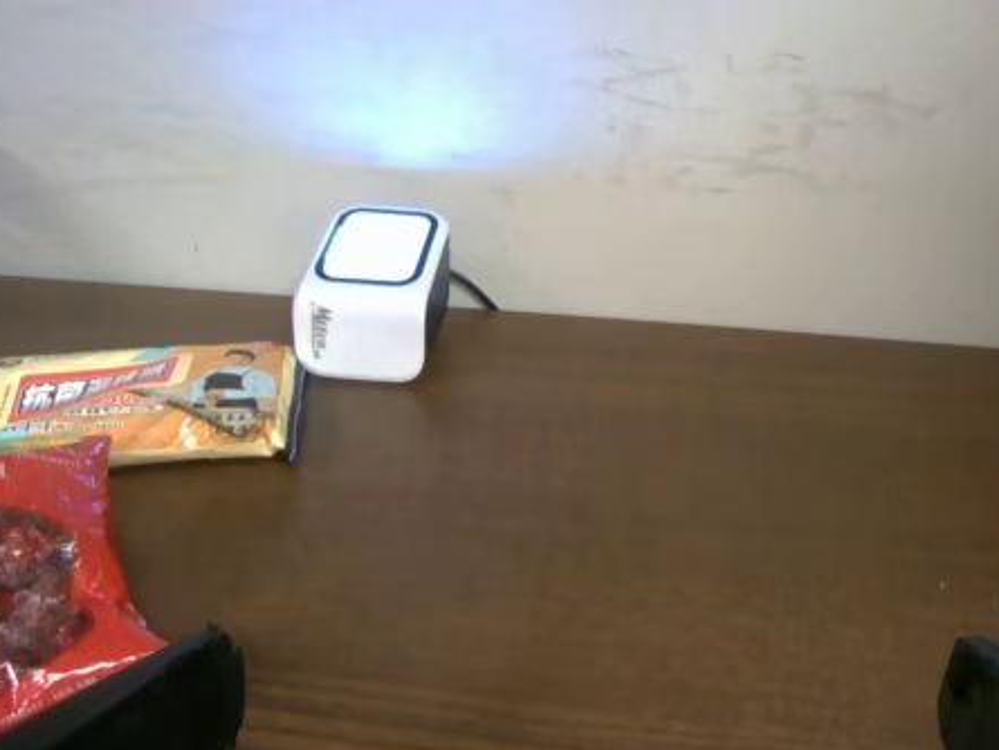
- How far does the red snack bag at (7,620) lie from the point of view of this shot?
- about 25.5 centimeters
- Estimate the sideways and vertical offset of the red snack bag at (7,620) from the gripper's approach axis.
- 20.6 centimeters to the left, 10.5 centimeters down
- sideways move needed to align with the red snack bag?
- 20.6 centimeters to the left
